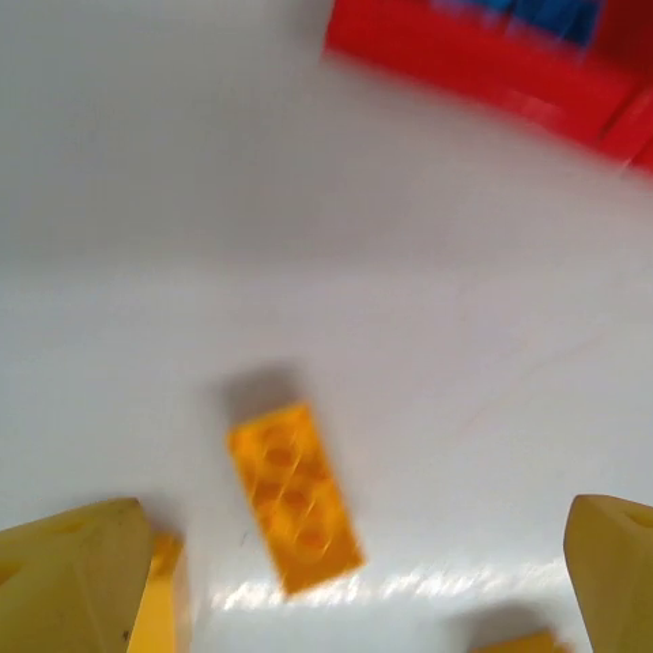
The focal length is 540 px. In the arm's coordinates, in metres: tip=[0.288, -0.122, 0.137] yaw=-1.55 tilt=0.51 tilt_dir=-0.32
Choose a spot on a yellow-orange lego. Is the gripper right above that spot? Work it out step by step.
Yellow-orange lego: at (294, 495)
Where the gripper would land: (305, 433)
Gap right in the image ≈ -0.004 m
Gap up in the image ≈ -0.022 m
Image right, in the arm's axes = (cos(yaw), sin(yaw)) = (cos(-1.55), sin(-1.55)) = (0.021, -1.000)
Image up, in the arm's axes = (-sin(yaw), cos(yaw)) = (1.000, 0.021)
Move = gap right · image right + gap up · image up = -0.004 · (0.021, -1.000) + (-0.022) · (1.000, 0.021) = (-0.022, 0.004) m
New position = tip + move = (0.288, -0.122) + (-0.022, 0.004) = (0.266, -0.118) m
Length of the move = √((-0.022)² + 0.004²) = 0.022 m
Lined up (within 0.02 m)? 0.022 ≥ 0.02, so no
